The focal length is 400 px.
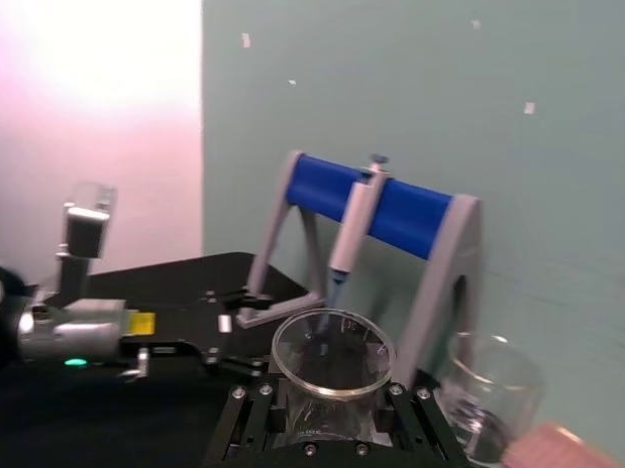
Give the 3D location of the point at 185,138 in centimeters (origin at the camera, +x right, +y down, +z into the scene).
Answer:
(-33.2, -25.0, 103.3)

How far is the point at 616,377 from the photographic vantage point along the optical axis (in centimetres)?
37.8

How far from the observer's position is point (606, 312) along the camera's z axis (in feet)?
1.237

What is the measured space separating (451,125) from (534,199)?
0.428 feet

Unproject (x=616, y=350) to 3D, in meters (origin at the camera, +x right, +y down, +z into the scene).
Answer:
(0.288, 0.110, 0.375)

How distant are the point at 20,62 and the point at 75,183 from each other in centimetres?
26.4

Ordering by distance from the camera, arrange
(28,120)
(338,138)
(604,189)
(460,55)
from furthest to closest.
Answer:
(28,120), (338,138), (460,55), (604,189)

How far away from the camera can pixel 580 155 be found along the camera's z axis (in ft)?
1.234

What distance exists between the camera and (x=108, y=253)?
1013mm

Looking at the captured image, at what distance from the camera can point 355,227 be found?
44.7 centimetres

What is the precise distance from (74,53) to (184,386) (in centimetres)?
76.0

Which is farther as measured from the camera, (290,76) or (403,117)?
(290,76)

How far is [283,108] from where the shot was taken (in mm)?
750

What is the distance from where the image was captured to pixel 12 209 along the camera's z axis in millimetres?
861

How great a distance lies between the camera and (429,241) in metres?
0.404

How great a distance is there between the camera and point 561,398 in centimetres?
42.0

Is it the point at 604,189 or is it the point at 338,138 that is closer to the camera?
the point at 604,189

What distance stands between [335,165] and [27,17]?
2.389 ft

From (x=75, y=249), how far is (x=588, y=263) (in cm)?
44.5

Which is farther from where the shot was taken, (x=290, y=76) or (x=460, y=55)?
(x=290, y=76)

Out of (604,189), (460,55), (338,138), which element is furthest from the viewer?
(338,138)

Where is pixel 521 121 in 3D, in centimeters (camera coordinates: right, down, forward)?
(21.8, -11.8, 41.4)

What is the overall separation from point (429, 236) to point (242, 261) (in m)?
0.520
